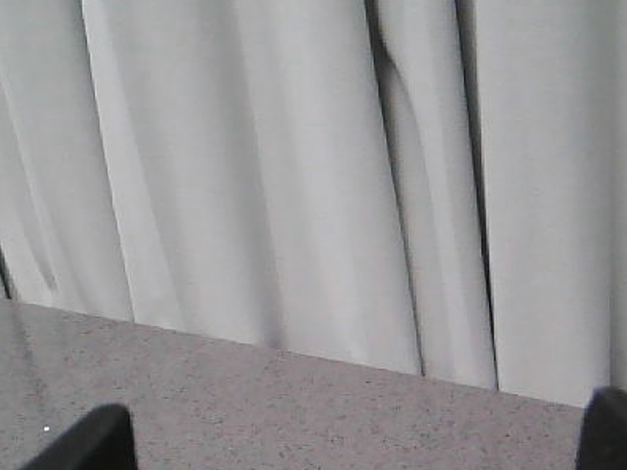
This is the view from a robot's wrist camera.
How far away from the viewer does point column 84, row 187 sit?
approximately 0.878 m
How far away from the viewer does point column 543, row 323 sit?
approximately 0.634 m
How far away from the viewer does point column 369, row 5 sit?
approximately 0.648 m
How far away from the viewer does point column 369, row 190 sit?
approximately 0.680 m
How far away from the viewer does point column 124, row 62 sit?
approximately 0.760 m
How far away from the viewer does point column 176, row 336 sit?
approximately 0.869 m
